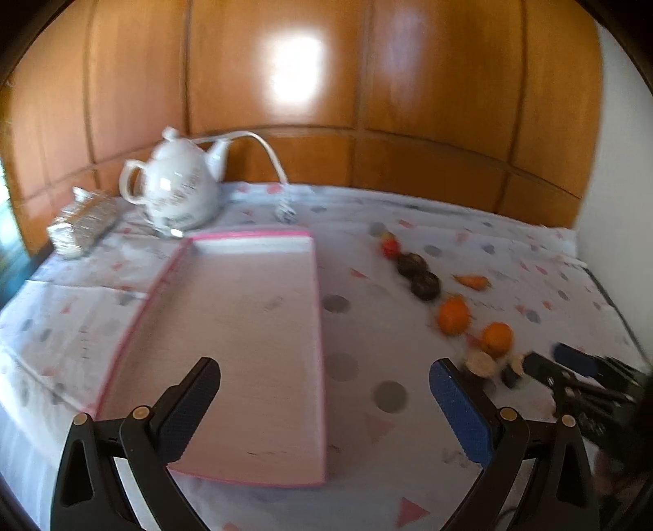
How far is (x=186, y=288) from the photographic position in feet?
0.914

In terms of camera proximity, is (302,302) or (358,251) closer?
(302,302)

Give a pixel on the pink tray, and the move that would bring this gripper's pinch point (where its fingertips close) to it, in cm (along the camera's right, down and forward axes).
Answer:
(229, 327), offset (-9.5, 0.9, 10.8)

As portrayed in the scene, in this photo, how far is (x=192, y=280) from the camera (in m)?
0.292

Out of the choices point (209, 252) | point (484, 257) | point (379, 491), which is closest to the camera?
point (379, 491)

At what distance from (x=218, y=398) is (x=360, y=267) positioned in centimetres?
23.6

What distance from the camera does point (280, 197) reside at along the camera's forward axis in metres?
0.490

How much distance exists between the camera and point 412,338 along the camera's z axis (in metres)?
0.244

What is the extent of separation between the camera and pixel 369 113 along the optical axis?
413 millimetres

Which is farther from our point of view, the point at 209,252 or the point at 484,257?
the point at 484,257

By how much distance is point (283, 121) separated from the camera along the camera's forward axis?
0.429 m

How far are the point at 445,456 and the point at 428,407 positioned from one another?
48mm

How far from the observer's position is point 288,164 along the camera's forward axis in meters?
0.490

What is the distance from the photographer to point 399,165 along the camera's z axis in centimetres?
48.1

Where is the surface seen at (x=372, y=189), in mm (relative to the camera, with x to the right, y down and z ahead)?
(107, -210, 520)

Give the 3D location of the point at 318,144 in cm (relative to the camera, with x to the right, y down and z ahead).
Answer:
(-1.0, -28.9, 46.2)

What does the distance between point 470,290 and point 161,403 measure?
36.9 centimetres

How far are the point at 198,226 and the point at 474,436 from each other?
470 mm
